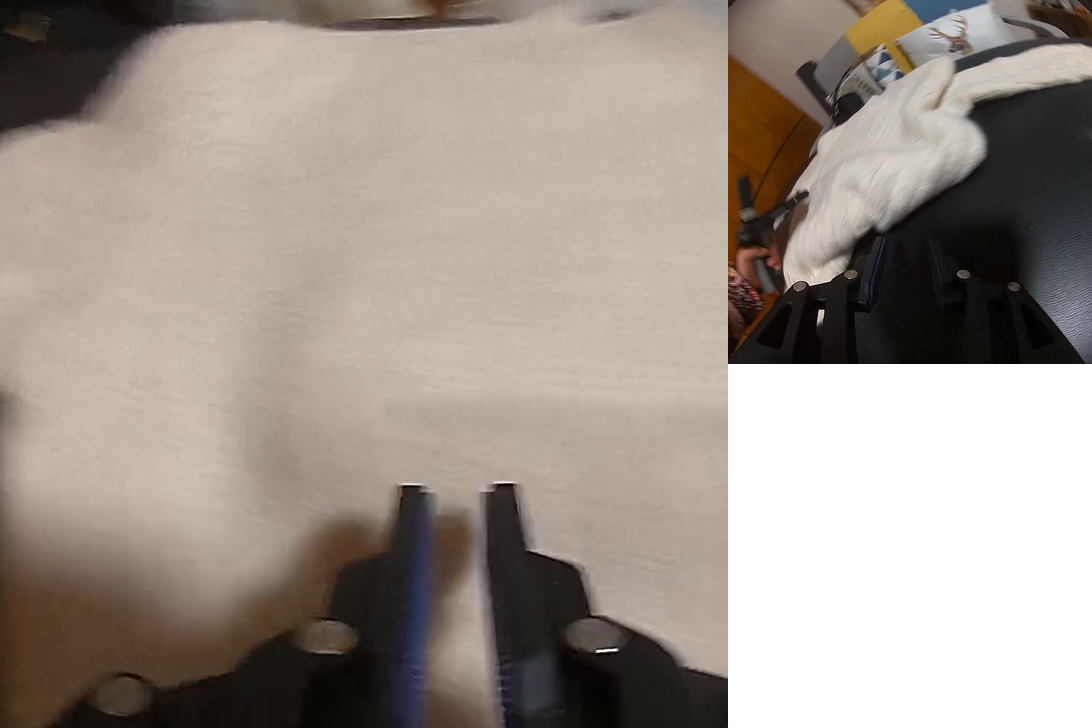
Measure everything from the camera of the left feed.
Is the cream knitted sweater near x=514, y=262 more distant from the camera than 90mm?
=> Yes
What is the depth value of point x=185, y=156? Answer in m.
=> 0.237m
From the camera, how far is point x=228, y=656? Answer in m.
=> 0.140m
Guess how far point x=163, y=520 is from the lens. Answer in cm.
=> 16.0cm
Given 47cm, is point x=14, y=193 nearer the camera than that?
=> Yes
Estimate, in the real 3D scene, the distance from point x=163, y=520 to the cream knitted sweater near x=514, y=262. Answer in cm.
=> 13.4cm
